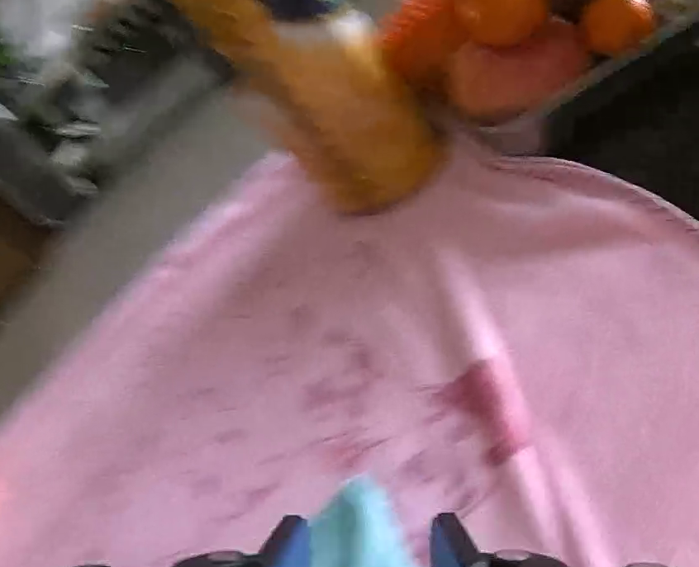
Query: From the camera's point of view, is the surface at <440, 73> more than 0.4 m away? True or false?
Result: false
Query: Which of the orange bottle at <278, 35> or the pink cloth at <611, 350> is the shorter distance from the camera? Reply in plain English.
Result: Closer: the pink cloth
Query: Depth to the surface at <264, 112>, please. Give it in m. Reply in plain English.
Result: 0.342 m, roughly.
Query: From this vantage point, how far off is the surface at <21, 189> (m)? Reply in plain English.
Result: Estimated at 2.073 m.
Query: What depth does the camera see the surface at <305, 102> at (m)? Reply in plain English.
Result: I'd say 0.330 m.
